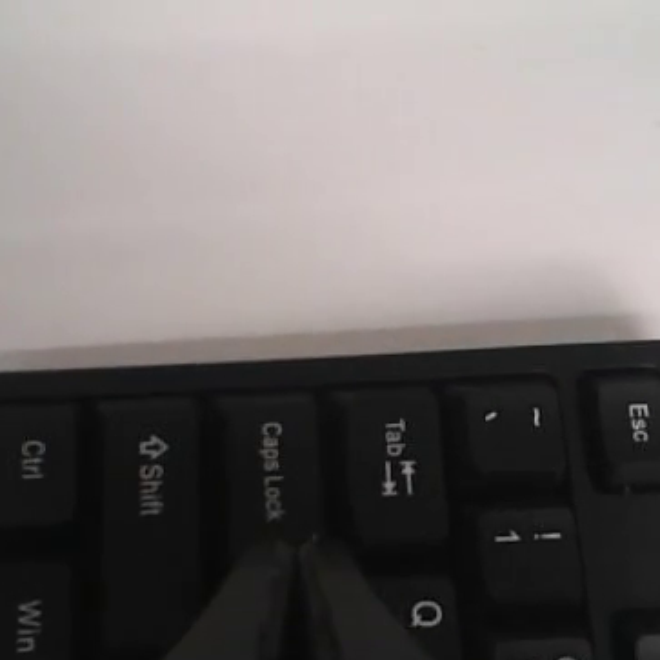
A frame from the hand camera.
Query: If I want the jaws centered on the key at pixel [22, 444] vertically in the wrist view, how far up or down do I go?
Result: up by 1.9 cm
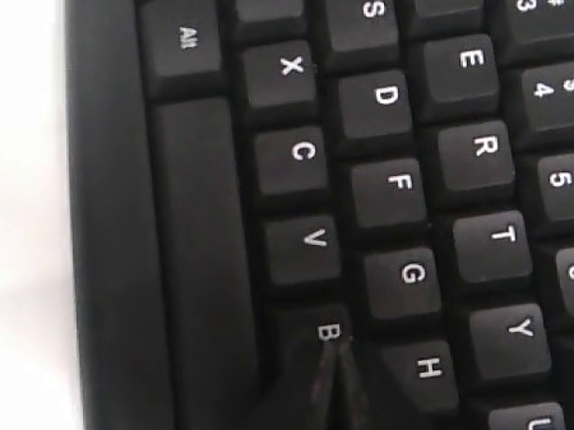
Query: If I want the jaws centered on the key at pixel [180, 26] vertically in the wrist view, how far up or down do I go?
Result: up by 7.0 cm
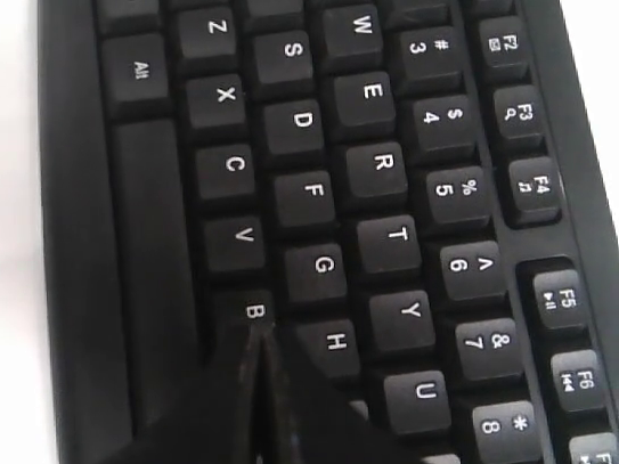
Query: If I want the jaws centered on the key at pixel [133, 60] vertically in the wrist view, how far up or down do I go?
Result: up by 6.6 cm
